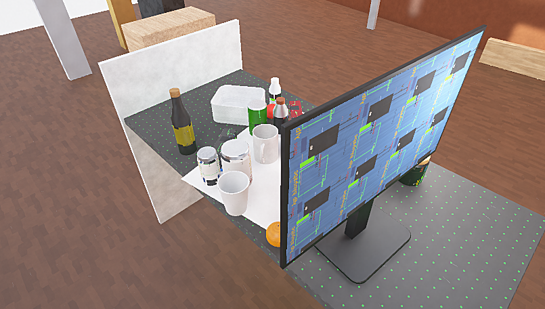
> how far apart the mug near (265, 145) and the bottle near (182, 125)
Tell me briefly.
Around 10.6 in.
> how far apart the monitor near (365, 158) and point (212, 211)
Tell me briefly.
Around 50.6 in.
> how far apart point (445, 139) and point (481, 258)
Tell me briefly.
Around 62.9 in.
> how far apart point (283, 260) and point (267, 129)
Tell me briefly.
Around 21.1 in.
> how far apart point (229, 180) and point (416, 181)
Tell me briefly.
Around 21.3 in.
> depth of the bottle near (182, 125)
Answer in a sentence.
The depth is 39.5 in.
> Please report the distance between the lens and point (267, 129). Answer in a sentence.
The depth is 41.3 in.
